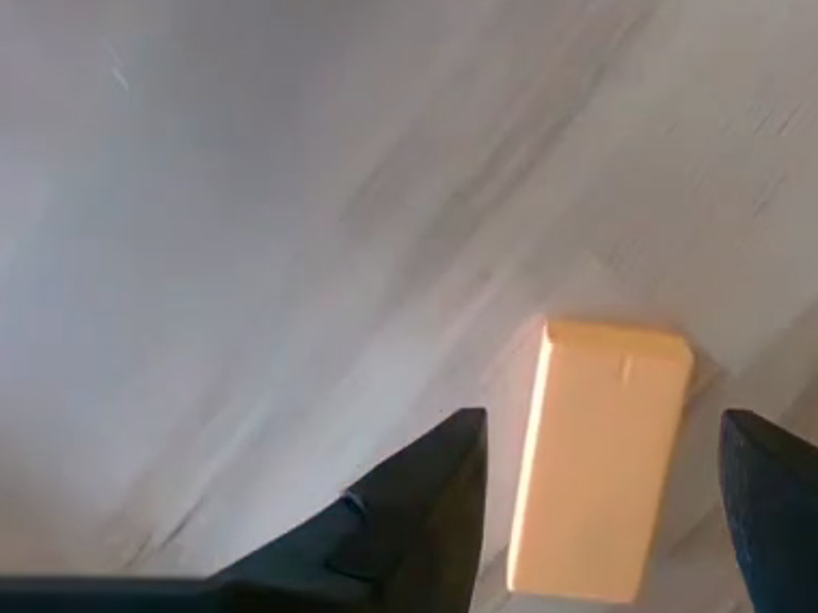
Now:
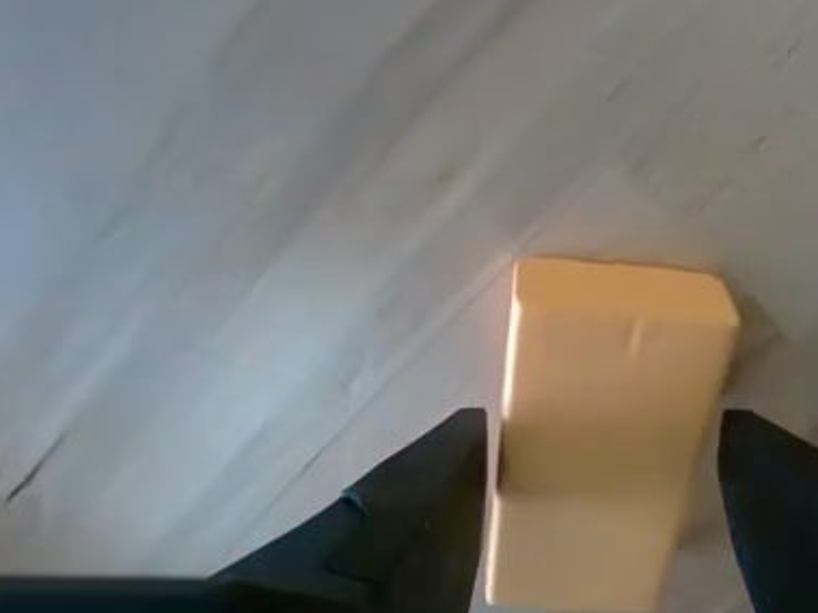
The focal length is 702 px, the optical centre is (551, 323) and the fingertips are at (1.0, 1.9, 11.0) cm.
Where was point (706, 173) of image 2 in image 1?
[658, 261]
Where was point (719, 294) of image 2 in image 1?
[680, 342]
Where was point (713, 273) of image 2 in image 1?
[673, 331]
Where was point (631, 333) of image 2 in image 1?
[624, 364]
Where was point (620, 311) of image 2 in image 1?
[616, 348]
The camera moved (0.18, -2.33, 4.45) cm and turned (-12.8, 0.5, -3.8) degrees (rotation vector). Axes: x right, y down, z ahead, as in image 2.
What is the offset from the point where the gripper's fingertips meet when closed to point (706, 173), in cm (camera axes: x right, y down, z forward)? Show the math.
In image 1: (658, 261)
Lens distortion: small
Without the rotation = (658, 261) rotated by (12.8, -0.5, 3.8) degrees = (666, 105)
Shift in y = 105 - 173 = -68 px
Pixels from centre = 105 - 323 = -218 px
Depth = (focal length * move down - pixels from centre * move ahead) / shift = (702 * (-2.33) - (-218) * 4.45) / (-68) = (-1635.66 - (-970.1)) / (-68) = -665.56 / (-68) = 9.8 cm
Right of the camera = (x - centre x) * depth / focal length = (706 - 551) * 9.8 / 702 = 2.2 cm
Down from the camera = (y - centre y) * depth / focal length = (173 - 323) * 9.8 / 702 = -2.1 cm
Offset = (right, down, depth) - fingertips = (2.2, -2.1, 9.8) - (1.0, 1.9, 11.0) = (1.2, -4.0, -1.2) cm
Would the fingertips close on that exact spot? no
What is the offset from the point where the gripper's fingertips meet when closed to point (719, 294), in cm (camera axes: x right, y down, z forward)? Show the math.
In image 1: (680, 342)
Lens distortion: small
Without the rotation = (680, 342) rotated by (12.8, -0.5, 3.8) degrees = (680, 192)
Shift in y = 192 - 294 = -102 px
Pixels from centre = 192 - 323 = -131 px
Depth = (focal length * move down - pixels from centre * move ahead) / shift = (702 * (-2.33) - (-131) * 4.45) / (-102) = (-1635.66 - (-582.95)) / (-102) = -1052.71 / (-102) = 10.3 cm
Right of the camera = (x - centre x) * depth / focal length = (719 - 551) * 10.3 / 702 = 2.5 cm
Down from the camera = (y - centre y) * depth / focal length = (294 - 323) * 10.3 / 702 = -0.4 cm
Offset = (right, down, depth) - fingertips = (2.5, -0.4, 10.3) - (1.0, 1.9, 11.0) = (1.5, -2.3, -0.7) cm
Would the fingertips close on that exact spot? no
